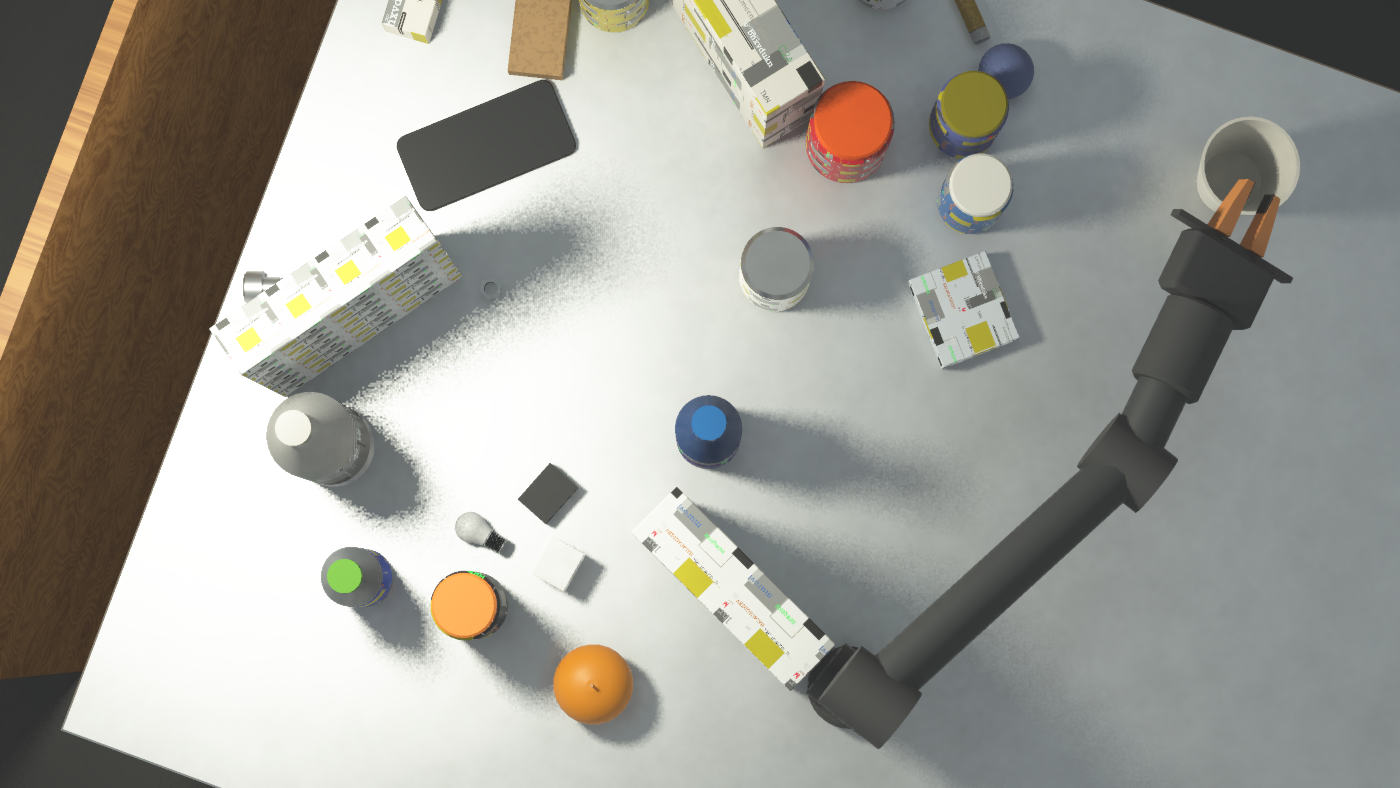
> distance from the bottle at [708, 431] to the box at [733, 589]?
Approximately 0.15 m.
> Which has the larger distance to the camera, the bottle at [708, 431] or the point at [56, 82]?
The point at [56, 82].
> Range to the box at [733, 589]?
Approximately 2.72 m.
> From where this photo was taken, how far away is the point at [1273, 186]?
Approximately 2.98 m.
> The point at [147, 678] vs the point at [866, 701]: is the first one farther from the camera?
Yes.
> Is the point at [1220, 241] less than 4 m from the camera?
Yes.
